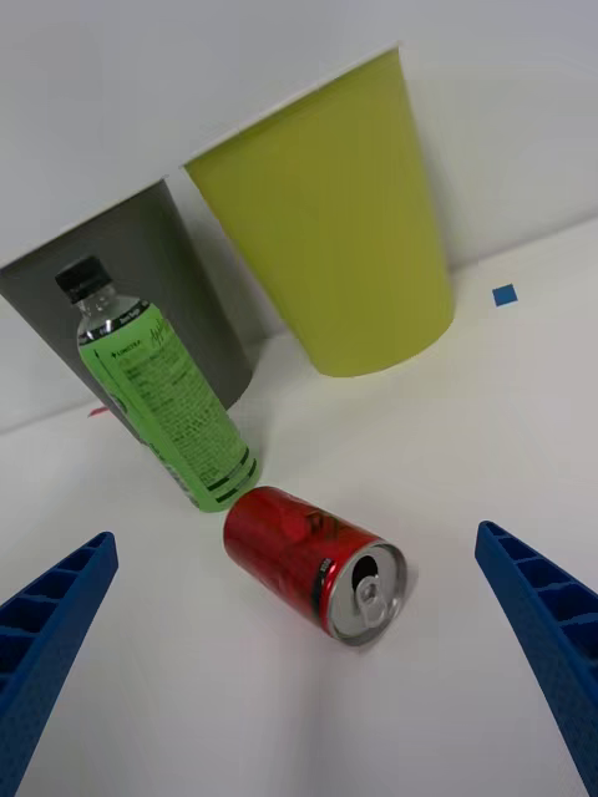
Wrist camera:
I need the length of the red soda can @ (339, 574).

0.110m

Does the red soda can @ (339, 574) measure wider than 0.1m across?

no

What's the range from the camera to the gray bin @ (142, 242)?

0.434m

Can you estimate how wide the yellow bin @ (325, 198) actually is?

0.163m

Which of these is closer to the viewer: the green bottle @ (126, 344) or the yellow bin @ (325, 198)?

the green bottle

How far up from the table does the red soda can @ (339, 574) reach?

0.053m

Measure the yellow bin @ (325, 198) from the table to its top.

0.223m

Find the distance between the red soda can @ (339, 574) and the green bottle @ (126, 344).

0.199m

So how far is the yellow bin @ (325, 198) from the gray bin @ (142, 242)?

0.174m

